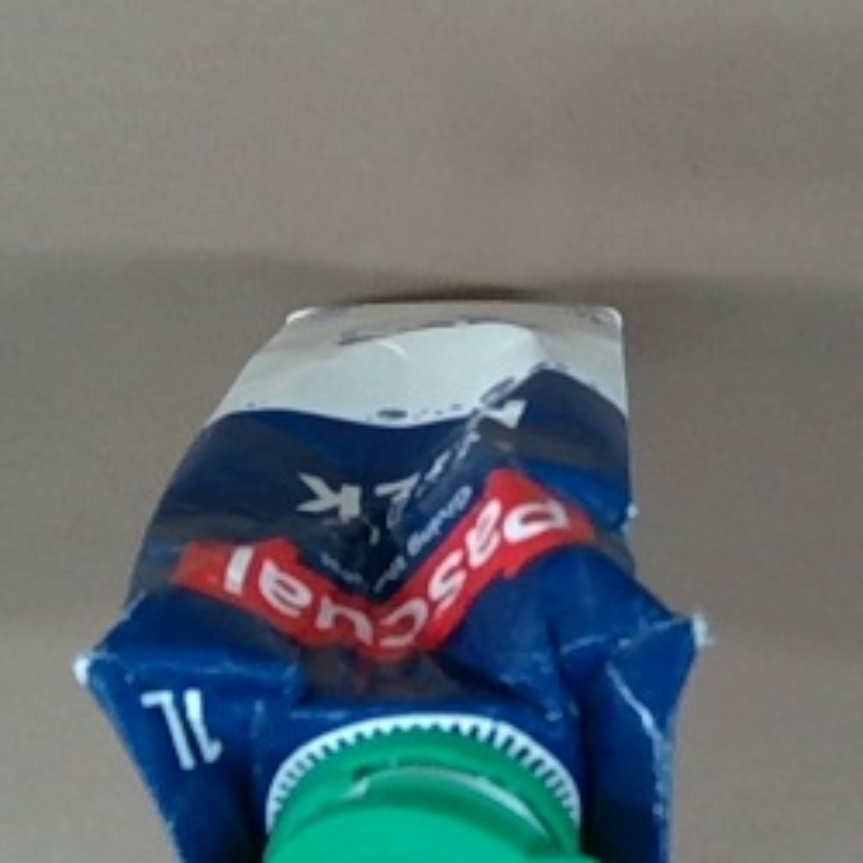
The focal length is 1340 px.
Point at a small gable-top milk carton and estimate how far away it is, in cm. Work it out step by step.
Pixel: (419, 785)
Endpoints: (153, 799), (671, 799)
Size in the image = 671 - 153 = 518 px
Physical size ≈ 4.9 cm
Distance = focal length × physical size / size in the image = 1340 × 4.9 / 518 = 12.7 cm
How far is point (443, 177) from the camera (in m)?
0.305
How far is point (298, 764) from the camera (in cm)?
12.2
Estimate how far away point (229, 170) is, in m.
0.302
